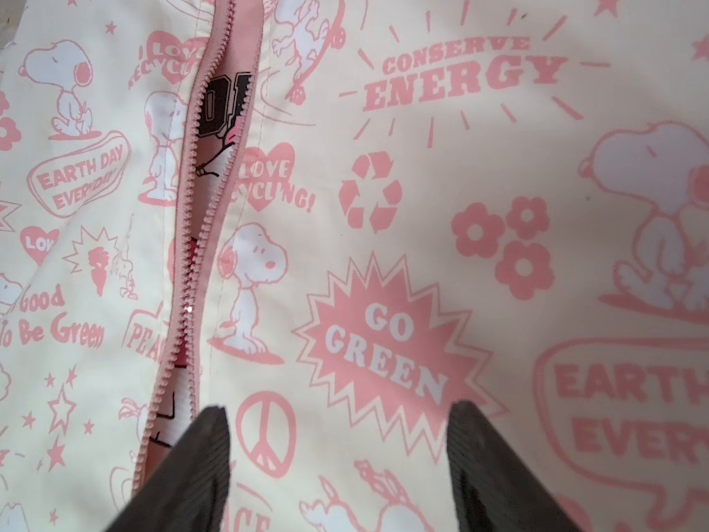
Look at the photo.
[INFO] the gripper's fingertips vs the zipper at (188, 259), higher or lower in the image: lower
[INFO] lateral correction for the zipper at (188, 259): left
